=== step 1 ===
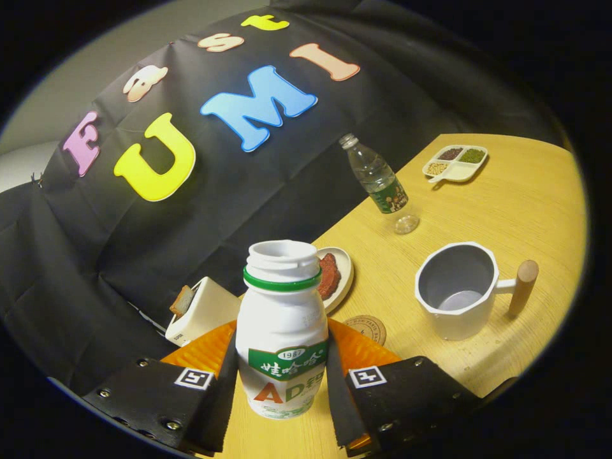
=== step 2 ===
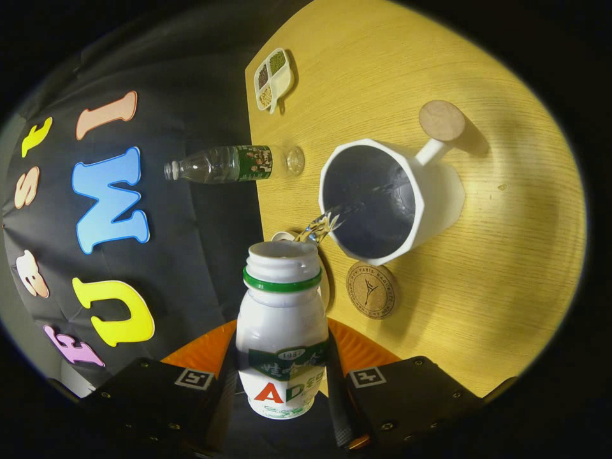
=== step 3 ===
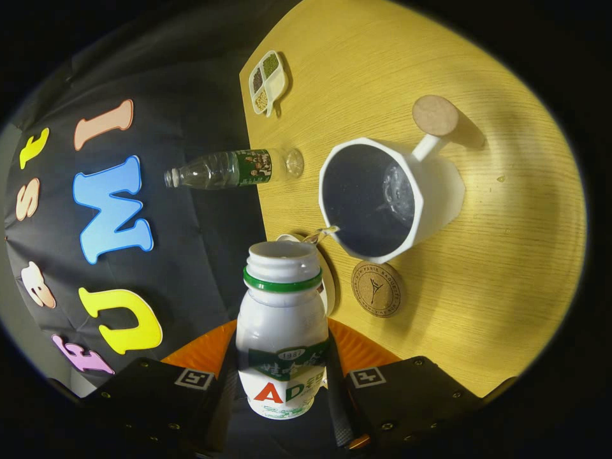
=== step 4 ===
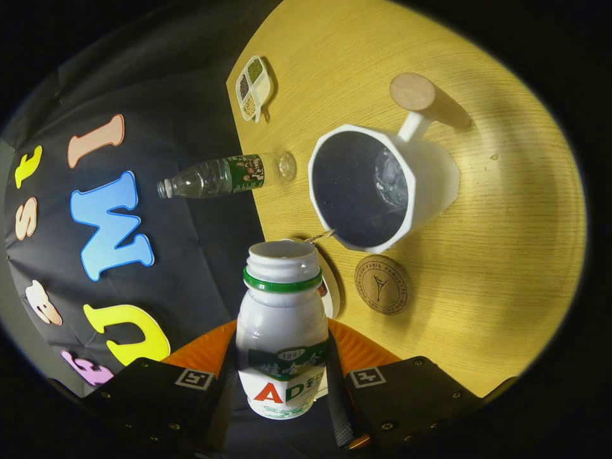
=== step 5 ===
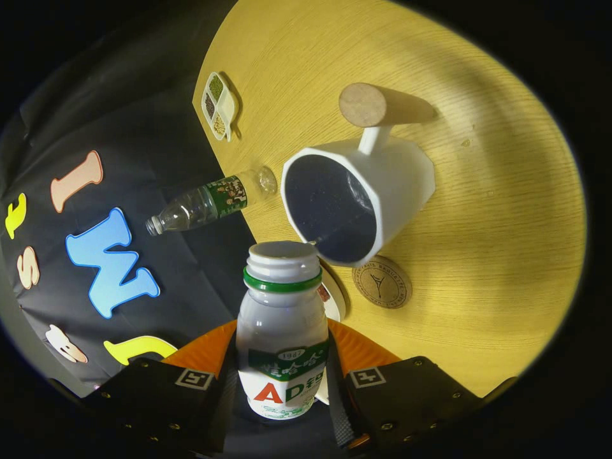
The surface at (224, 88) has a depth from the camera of 0.30 metres.
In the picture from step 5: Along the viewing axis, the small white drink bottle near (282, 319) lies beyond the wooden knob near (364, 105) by 0.03 metres.
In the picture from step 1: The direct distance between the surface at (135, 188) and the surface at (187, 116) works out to 0.34 metres.
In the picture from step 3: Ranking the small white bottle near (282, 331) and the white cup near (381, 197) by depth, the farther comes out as the white cup.
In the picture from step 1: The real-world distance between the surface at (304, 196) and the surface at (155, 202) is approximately 0.50 metres.
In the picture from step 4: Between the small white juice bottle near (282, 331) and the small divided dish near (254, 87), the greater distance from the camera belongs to the small divided dish.
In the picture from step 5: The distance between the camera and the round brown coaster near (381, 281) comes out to 0.23 metres.
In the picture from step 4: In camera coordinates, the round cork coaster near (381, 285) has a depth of 0.22 metres.
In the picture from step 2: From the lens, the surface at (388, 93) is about 0.16 metres away.
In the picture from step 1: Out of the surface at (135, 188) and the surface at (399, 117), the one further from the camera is the surface at (399, 117).
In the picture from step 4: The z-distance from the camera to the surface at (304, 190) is 0.34 metres.
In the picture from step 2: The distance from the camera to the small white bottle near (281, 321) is 0.09 metres.
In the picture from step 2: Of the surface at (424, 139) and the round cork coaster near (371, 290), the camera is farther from the round cork coaster near (371, 290).
